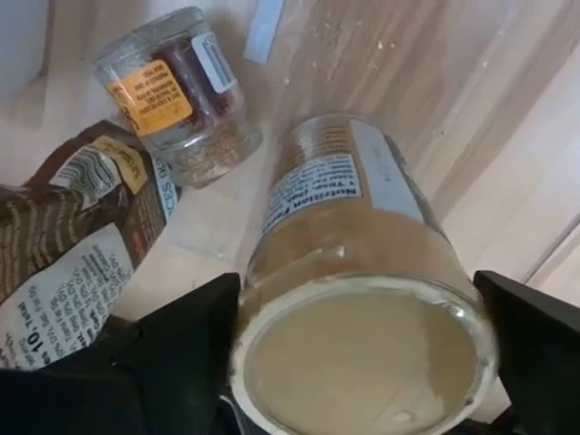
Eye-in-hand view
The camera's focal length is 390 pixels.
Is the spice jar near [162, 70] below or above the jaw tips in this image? Above
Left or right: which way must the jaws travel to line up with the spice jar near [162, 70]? Left
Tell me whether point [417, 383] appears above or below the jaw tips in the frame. Below
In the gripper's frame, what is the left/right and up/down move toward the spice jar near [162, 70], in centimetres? 6.1 cm left, 5.8 cm up
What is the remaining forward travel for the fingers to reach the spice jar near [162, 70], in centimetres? 3.2 cm
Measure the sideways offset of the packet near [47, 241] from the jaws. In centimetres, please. 9.1 cm left
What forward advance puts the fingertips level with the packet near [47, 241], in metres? 0.007 m
